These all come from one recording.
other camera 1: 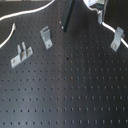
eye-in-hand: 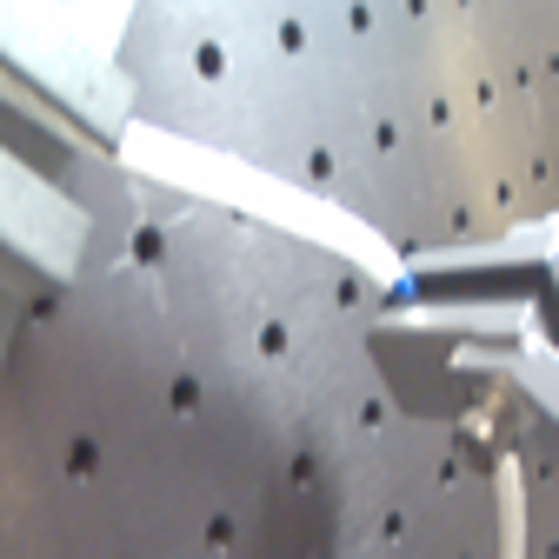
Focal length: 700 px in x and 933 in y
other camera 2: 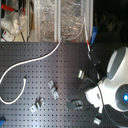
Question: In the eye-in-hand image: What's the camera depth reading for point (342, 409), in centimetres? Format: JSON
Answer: {"estimate_cm": 17.2}

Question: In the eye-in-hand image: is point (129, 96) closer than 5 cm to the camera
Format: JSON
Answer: {"estimate": false}

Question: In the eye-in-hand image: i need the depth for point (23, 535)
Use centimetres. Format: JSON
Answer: {"estimate_cm": 12.2}

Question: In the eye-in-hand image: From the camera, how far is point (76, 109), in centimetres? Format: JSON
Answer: {"estimate_cm": 10.3}

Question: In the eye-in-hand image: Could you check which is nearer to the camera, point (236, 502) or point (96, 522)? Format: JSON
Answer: {"estimate": "point (96, 522)"}

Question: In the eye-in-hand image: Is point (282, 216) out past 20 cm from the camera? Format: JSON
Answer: {"estimate": false}

